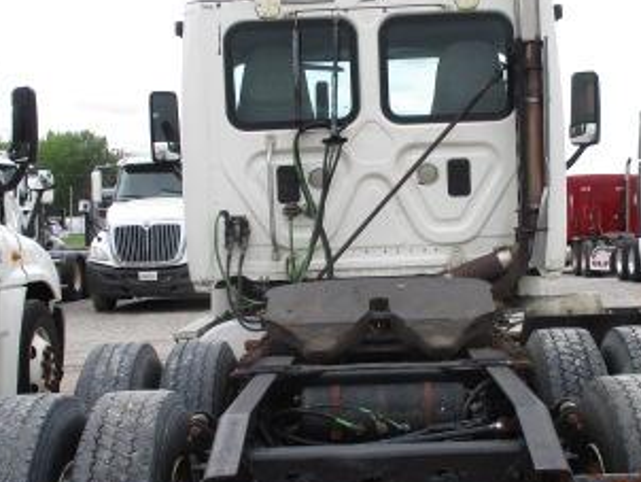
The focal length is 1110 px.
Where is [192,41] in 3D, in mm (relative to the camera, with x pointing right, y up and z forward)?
(-666, 1037, 5826)

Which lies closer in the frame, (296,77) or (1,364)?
(296,77)

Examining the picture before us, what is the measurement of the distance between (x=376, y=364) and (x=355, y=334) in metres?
0.18

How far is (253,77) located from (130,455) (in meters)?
3.08

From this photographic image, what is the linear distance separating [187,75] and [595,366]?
2719 mm

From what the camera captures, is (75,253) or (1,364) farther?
(75,253)

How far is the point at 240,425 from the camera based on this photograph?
298 centimetres

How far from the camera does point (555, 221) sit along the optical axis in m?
5.60

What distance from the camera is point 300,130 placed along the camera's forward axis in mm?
5738

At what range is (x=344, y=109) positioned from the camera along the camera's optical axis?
579 centimetres

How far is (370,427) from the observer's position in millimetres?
3509

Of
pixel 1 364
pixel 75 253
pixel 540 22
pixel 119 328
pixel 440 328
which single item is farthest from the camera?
pixel 75 253

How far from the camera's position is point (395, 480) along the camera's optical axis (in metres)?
2.78

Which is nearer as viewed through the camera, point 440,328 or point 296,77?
point 440,328

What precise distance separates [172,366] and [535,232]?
2159 mm

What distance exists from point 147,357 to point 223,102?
1720 millimetres

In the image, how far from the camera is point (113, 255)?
1782 cm

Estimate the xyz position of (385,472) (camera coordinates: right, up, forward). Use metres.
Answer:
(0.16, -0.58, 2.78)

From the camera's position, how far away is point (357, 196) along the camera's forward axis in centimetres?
577

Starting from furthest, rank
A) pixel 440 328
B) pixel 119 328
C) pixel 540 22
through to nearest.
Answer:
pixel 119 328 > pixel 540 22 > pixel 440 328

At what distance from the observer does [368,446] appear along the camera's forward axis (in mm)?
2874

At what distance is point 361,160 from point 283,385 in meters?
2.25

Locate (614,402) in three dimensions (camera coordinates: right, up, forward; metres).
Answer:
(0.85, -0.47, 3.16)
